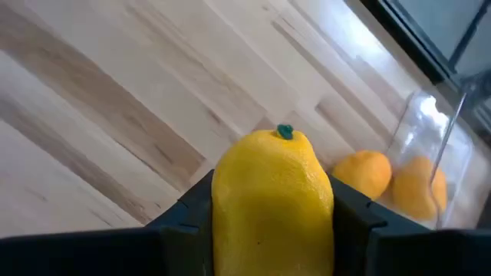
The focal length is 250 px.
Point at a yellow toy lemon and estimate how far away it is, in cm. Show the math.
Pixel: (273, 199)
Edge pixels: (212, 200), (333, 200)
Size in pixels = 333 - 212 = 121 px
Actual size ~ 3.8 cm
Distance from the camera = focal length * actual size / size in pixels = 250 * 3.8 / 121 = 7.9 cm
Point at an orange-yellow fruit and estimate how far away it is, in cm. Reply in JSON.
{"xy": [364, 171], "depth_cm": 28.1}
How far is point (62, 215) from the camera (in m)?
0.223
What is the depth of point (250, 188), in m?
0.075
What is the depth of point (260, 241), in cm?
7.3
